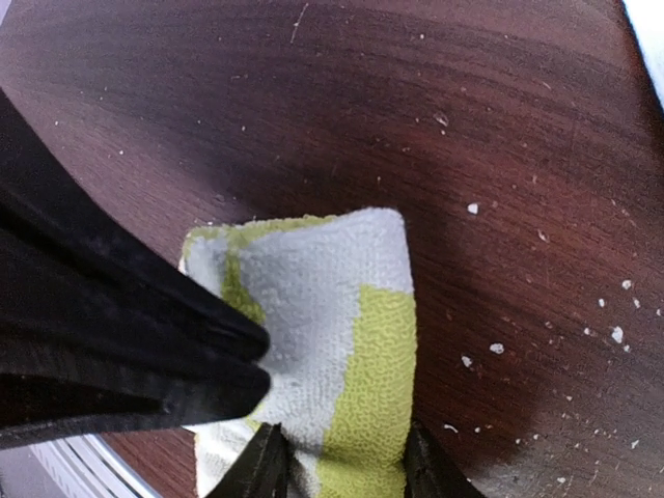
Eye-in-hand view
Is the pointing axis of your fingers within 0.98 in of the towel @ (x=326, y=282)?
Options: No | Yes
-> No
